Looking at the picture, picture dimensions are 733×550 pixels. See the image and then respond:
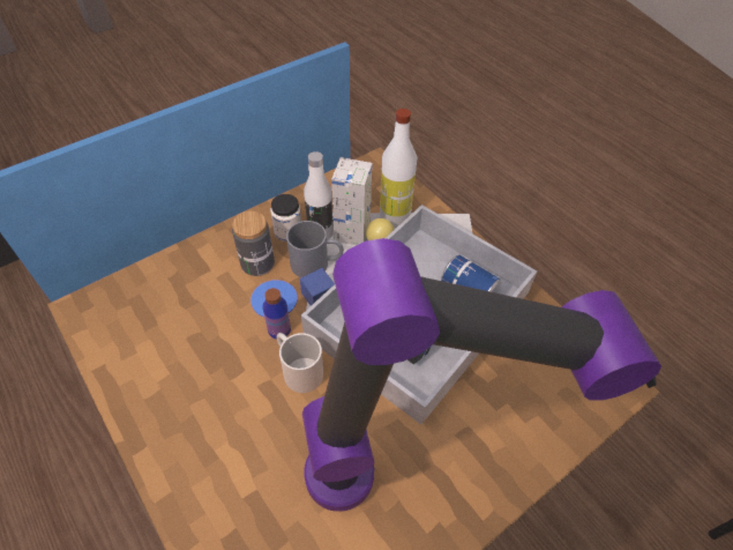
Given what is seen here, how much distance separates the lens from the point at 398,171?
1215 mm

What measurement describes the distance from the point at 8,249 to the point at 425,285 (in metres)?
2.377

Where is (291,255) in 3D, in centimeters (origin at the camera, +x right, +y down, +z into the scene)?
(-16.1, -4.1, 121.8)

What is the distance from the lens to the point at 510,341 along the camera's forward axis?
23.99 inches

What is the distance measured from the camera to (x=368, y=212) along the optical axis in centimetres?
129.3

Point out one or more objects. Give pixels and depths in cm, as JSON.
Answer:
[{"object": "ball", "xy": [379, 229], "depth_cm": 126.8}, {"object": "jar", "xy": [284, 214], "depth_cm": 124.9}, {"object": "bottle", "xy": [276, 313], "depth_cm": 109.1}]

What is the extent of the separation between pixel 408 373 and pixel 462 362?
0.393ft

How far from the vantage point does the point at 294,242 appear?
126.1 cm

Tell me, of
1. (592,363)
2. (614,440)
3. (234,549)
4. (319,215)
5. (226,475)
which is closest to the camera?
(592,363)

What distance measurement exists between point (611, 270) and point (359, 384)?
6.886ft

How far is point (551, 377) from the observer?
111.8 centimetres

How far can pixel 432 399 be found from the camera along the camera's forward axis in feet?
3.297

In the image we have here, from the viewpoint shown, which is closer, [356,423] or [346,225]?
[356,423]

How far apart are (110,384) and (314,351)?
398mm

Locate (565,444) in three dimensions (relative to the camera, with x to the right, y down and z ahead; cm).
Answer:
(36.3, 30.9, 103.5)

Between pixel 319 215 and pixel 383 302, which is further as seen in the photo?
pixel 319 215

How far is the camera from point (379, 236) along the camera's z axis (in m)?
1.269

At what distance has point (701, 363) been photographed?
7.172 feet
